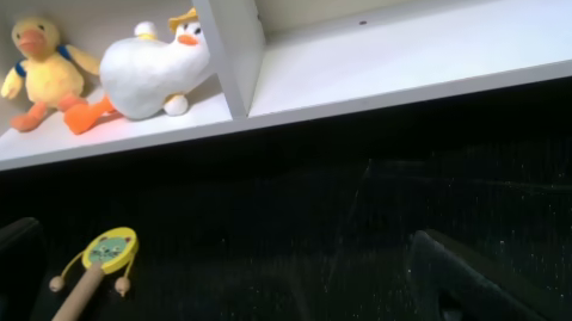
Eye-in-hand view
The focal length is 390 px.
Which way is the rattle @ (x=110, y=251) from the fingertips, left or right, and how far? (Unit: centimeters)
Just about 11.0 cm left.
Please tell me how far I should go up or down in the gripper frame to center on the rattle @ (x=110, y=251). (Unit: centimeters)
19.8 cm down in the wrist view.
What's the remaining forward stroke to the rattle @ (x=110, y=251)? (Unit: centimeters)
Around 16.8 cm forward.
